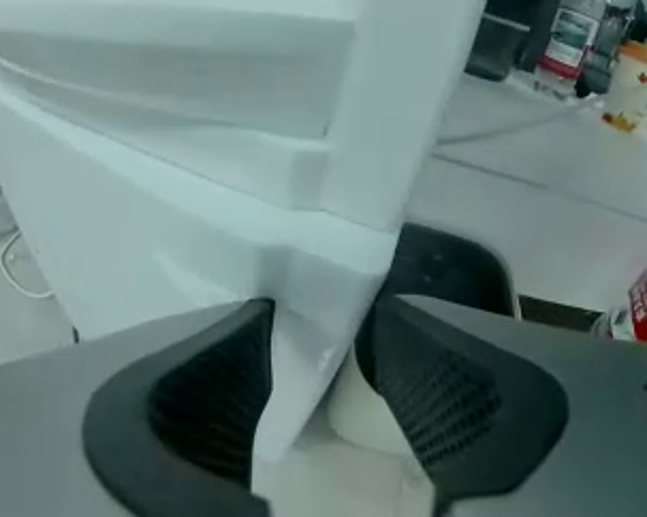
The surface at <539, 270> appears at a camera distance of forty-nine centimetres.
The distance separating the surface at <460, 283> and the surface at <73, 336> is roughly fifty-five centimetres.
The distance between the lens and the surface at <460, 283> is forty-five centimetres.
From the lens, the surface at <436, 289> is about forty-five centimetres away.
The surface at <494, 283> appears at a camera distance of forty-three centimetres.
As the crow flies, the surface at <494, 283> to the surface at <539, 270> is thirteen centimetres.
The surface at <73, 336> has a depth from the camera of forty-two centimetres.
The surface at <411, 244> lies at roughly forty-four centimetres from the camera.
